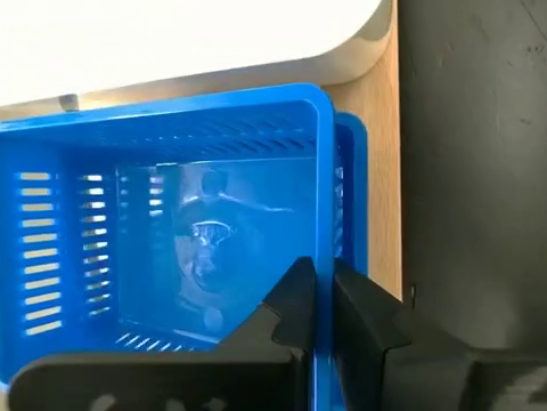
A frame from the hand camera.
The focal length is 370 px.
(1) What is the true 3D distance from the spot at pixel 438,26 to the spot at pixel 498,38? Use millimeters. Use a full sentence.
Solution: Taking depth into account, the spot at pixel 438,26 and the spot at pixel 498,38 are 45 mm apart.
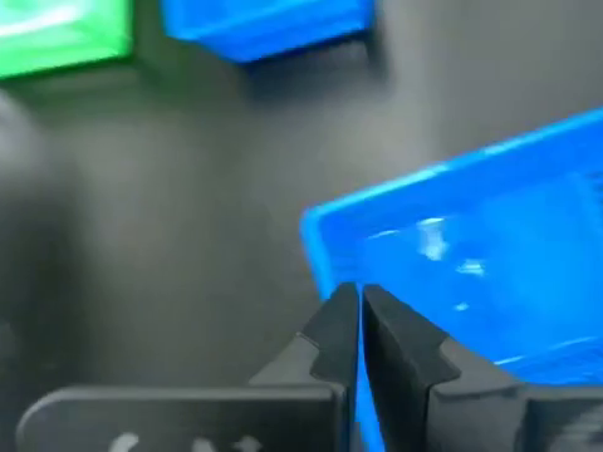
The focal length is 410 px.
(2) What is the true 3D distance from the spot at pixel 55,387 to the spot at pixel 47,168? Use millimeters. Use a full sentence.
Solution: Taking depth into account, the spot at pixel 55,387 and the spot at pixel 47,168 are 144 mm apart.
